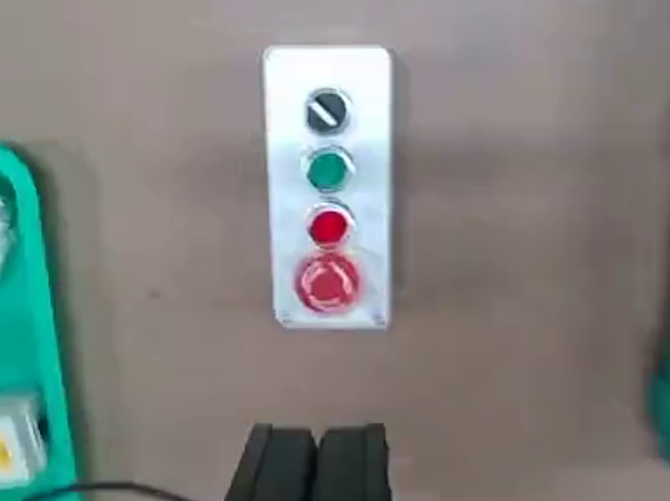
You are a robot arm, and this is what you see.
Quick check: is the larger red emergency stop button at (327,278) narrow enough for fingers that open to 2 cm? Return a boolean.
False
Which vertical direction in the frame gets the green button at (330,165) over to the larger red emergency stop button at (327,278)?
down
From the small red button at (330,224), in which camera directions and by how much does the larger red emergency stop button at (327,278) lie? Left/right, up/down, forward/back please. I need it in centimetres.
0.2 to the left, 3.2 down and 0.8 forward
